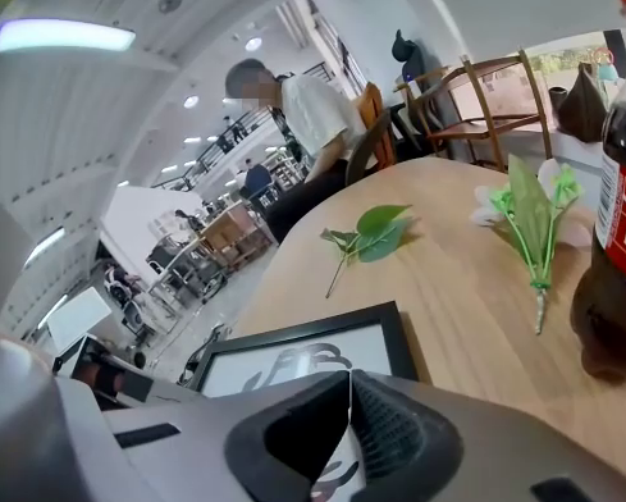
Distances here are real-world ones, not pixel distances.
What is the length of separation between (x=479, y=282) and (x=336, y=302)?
13.5 centimetres

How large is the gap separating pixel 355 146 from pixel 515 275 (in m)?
0.77

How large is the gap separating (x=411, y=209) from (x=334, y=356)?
0.780 ft

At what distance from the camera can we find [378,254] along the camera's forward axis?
0.709 feet

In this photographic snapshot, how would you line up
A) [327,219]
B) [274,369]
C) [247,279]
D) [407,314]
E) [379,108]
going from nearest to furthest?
[407,314] → [274,369] → [327,219] → [379,108] → [247,279]

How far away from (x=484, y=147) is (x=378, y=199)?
1.08 metres

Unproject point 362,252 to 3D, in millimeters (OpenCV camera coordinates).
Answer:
(61, 2, 235)

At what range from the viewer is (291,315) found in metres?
0.23

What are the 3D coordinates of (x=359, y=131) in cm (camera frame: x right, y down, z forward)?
(17.1, -49.6, 73.3)

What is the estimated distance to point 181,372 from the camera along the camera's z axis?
1498 mm

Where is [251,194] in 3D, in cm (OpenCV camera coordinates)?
(-94.8, -87.6, 298.8)

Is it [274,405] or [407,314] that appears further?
[407,314]

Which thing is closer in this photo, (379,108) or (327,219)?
(327,219)

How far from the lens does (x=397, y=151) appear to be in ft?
3.85

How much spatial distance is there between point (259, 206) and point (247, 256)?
0.81 m

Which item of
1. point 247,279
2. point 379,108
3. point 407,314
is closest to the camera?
point 407,314

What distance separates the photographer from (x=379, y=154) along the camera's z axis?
0.78m

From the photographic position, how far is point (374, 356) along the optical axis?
0.11m

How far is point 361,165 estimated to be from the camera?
76.0 centimetres

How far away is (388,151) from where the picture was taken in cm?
78.2

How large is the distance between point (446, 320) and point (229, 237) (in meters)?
2.85

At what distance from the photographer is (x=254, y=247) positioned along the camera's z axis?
2783 mm

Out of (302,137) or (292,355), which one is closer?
(292,355)
